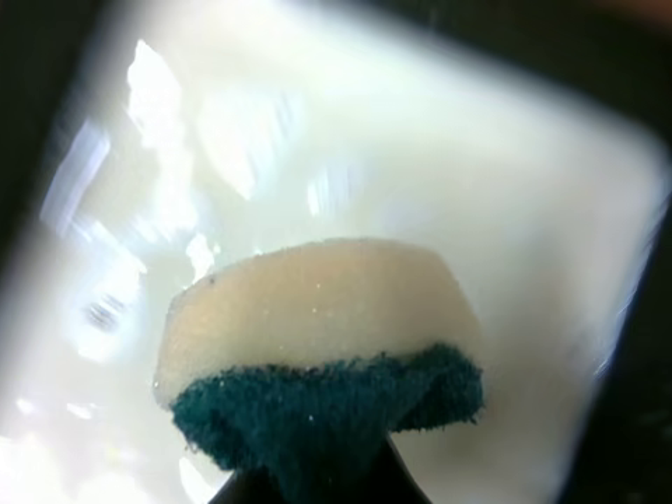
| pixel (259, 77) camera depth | 0.128 meters. |
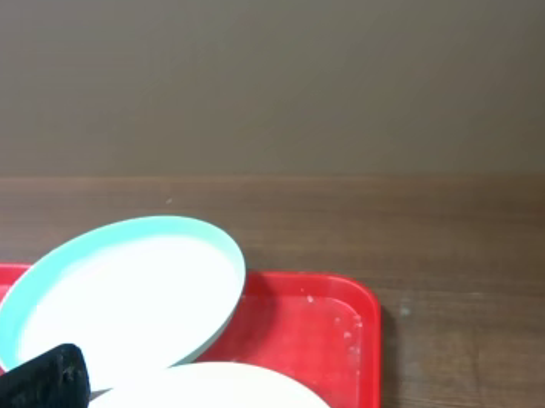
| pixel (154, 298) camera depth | 0.421 meters. |
